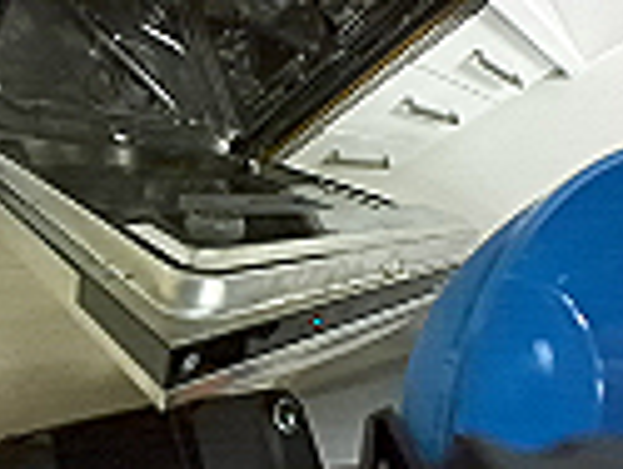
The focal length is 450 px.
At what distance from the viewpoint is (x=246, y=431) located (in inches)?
29.62

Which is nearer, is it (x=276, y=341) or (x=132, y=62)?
(x=276, y=341)

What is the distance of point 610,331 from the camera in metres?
0.202

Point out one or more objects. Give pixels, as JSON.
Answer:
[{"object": "open dishwasher", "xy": [221, 217]}]

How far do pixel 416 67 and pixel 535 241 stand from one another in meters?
0.804

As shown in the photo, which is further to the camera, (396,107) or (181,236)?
(396,107)

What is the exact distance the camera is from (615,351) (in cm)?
20.1

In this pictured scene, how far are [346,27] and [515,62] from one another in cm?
41.3

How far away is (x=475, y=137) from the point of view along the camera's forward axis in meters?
1.244

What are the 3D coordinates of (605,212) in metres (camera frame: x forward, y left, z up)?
(0.174, -0.115, 0.009)

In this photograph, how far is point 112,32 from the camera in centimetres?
96.2

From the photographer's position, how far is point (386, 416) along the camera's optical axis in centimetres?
12.9

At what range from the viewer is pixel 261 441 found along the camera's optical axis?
76.0cm

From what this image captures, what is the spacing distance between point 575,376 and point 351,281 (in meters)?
0.285

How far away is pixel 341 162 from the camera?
3.900 ft

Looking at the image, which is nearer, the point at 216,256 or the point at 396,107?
the point at 216,256

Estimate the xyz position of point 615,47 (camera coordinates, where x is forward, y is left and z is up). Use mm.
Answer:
(1030, -707, 435)

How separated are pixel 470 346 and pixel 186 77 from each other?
1.074m
